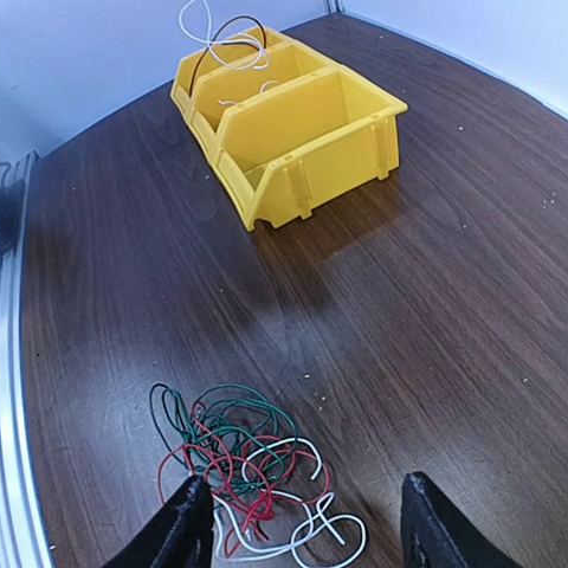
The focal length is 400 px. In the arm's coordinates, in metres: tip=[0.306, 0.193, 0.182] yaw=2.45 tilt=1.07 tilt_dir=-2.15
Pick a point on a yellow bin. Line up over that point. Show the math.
Yellow bin: at (298, 130)
Where the gripper would land: (357, 521)
Gap right in the picture ≈ -0.030 m
Gap up in the picture ≈ 0.384 m
Picture right, in the arm's axes = (cos(yaw), sin(yaw)) = (cos(2.45), sin(2.45)) = (-0.770, 0.638)
Picture up, in the arm's axes = (-sin(yaw), cos(yaw)) = (-0.638, -0.770)
Move = gap right × picture right + gap up × picture up = -0.030 × (-0.770, 0.638) + 0.384 × (-0.638, -0.770) = (-0.222, -0.315) m
New position = tip + move = (0.306, 0.193) + (-0.222, -0.315) = (0.084, -0.122) m
Distance to move = √((-0.222)² + (-0.315)²) = 0.385 m
Already lined up (within 0.02 m)? 0.385 ≥ 0.02, so no
